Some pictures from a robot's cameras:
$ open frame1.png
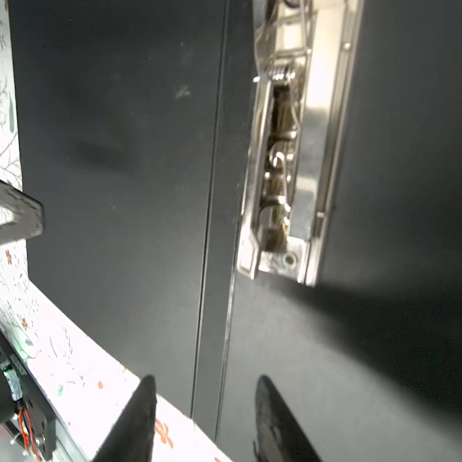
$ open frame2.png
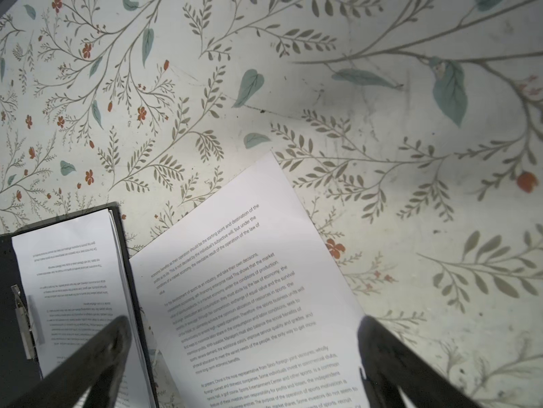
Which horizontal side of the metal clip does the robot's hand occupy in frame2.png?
Right.
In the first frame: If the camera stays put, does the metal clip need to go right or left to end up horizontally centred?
Left.
